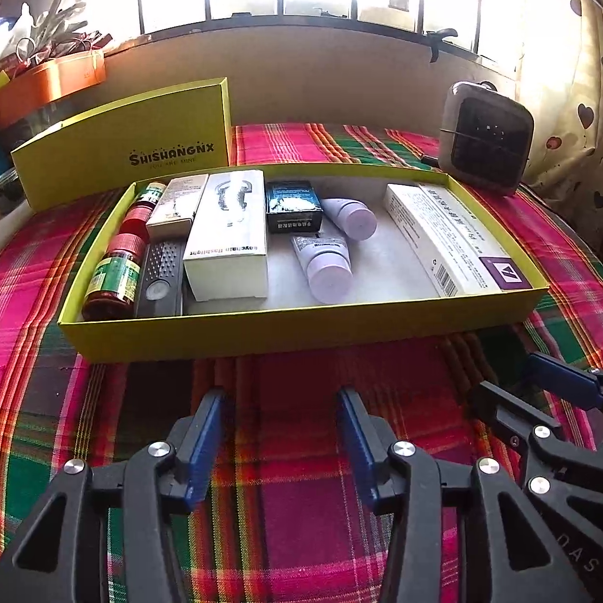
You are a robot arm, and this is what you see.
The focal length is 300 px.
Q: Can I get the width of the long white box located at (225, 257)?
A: 4.1 centimetres.
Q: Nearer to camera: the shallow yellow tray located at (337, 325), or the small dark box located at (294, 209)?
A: The shallow yellow tray.
